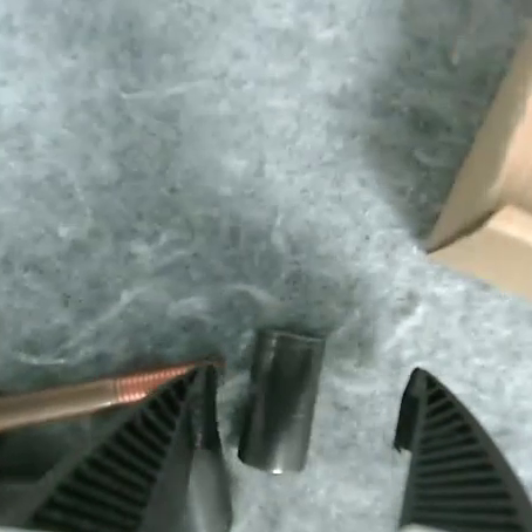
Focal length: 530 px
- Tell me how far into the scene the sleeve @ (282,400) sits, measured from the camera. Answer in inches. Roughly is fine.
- 5 in
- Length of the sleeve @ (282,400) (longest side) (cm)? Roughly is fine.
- 3 cm
